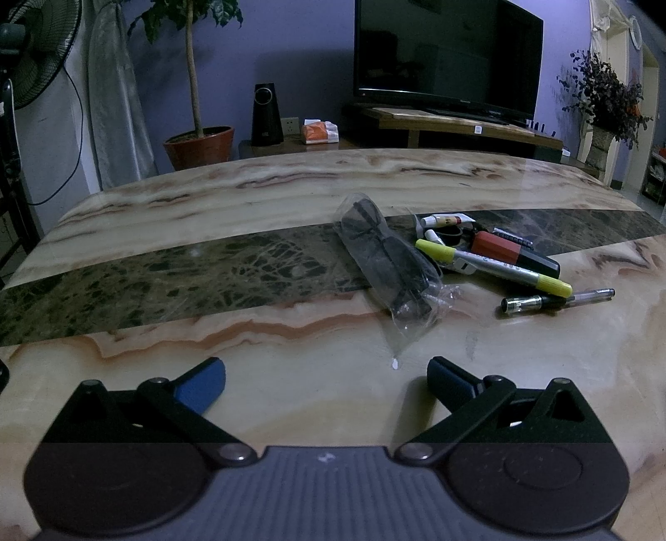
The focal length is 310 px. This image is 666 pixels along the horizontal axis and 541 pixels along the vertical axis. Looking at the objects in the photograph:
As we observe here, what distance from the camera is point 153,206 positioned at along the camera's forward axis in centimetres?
34.3

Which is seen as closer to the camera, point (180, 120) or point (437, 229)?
point (437, 229)

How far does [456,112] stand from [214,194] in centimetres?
125.4

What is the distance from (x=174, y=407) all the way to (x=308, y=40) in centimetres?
148.7

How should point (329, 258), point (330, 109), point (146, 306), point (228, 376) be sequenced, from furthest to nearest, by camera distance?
point (330, 109), point (329, 258), point (146, 306), point (228, 376)

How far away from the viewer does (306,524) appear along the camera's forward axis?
0.04 metres

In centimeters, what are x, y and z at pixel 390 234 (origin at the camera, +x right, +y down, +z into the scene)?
(4.7, -3.9, 22.2)

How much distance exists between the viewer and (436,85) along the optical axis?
103.0 centimetres

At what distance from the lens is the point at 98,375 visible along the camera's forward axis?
0.484ft

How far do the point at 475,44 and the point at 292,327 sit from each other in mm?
1498

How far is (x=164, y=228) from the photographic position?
0.954ft

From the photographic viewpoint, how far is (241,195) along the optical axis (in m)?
0.35

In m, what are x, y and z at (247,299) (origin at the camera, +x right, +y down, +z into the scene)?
(-0.053, 0.008, 0.203)

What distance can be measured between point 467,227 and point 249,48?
4.289 ft

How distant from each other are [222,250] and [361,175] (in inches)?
9.33

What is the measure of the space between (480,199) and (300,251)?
0.26 metres

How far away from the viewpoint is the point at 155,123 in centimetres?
107.3

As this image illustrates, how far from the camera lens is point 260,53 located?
1.03 m

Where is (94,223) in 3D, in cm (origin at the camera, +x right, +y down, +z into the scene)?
(-31.3, -8.5, 32.3)

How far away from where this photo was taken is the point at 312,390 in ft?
0.49

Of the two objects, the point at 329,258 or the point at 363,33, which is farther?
the point at 363,33

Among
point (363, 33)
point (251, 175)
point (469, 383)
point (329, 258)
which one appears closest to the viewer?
point (469, 383)
